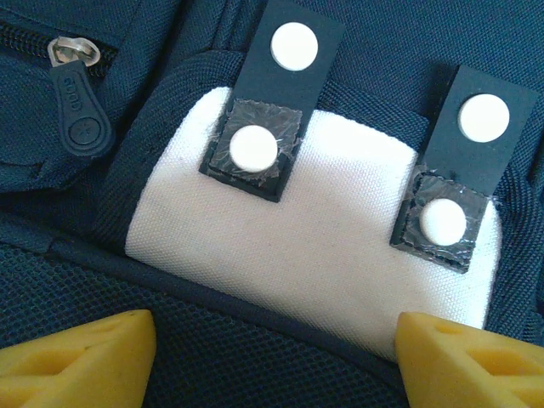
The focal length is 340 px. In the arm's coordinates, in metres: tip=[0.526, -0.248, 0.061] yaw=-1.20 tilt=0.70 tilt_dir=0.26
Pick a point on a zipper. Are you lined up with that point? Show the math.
Zipper: pixel (87, 138)
Spot straight below the gripper: (275, 328)
Gap right in the image ≈ -0.053 m
Gap up in the image ≈ 0.051 m
Image right, in the arm's axes = (cos(yaw), sin(yaw)) = (cos(-1.20), sin(-1.20)) = (0.362, -0.932)
Image up, in the arm's axes = (-sin(yaw), cos(yaw)) = (0.932, 0.362)
Move = gap right × image right + gap up × image up = -0.053 × (0.362, -0.932) + 0.051 × (0.932, 0.362) = (0.028, 0.068) m
Goal = tip + move = (0.526, -0.248) + (0.028, 0.068) = (0.554, -0.180) m
Distance to move = √(0.028² + 0.068²) = 0.074 m
Lined up (within 0.02 m)? 0.074 ≥ 0.02, so no
